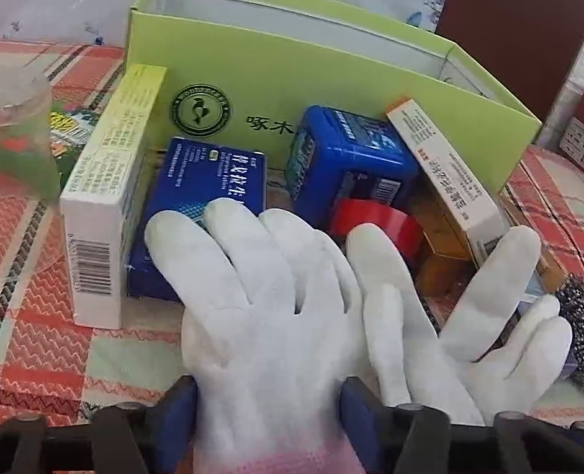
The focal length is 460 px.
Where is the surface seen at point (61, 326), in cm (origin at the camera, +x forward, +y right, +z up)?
(16.6, -9.3, -3.5)

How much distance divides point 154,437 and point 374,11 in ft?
1.53

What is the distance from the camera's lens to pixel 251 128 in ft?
0.89

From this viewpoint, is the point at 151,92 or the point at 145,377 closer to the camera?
the point at 145,377

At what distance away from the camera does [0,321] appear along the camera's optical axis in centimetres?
15.7

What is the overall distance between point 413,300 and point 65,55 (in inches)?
14.48

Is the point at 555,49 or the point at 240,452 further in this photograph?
the point at 555,49

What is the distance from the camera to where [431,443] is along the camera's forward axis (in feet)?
0.27

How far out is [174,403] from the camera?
10.9 cm

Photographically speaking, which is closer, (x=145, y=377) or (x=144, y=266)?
(x=145, y=377)

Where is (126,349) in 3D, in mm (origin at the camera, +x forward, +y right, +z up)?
(168, -64, -43)

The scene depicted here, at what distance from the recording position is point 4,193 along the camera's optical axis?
0.16 m

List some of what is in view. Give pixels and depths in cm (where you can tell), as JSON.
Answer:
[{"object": "blue pack", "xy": [345, 160], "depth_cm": 23.2}, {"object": "blue carton", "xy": [202, 190]}, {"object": "open green box", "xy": [339, 84], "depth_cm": 25.8}]

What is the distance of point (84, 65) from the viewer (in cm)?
35.2

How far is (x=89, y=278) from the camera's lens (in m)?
0.15

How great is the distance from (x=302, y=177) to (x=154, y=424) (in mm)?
181

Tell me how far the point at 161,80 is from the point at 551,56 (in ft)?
1.65

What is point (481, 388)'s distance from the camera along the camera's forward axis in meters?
0.17
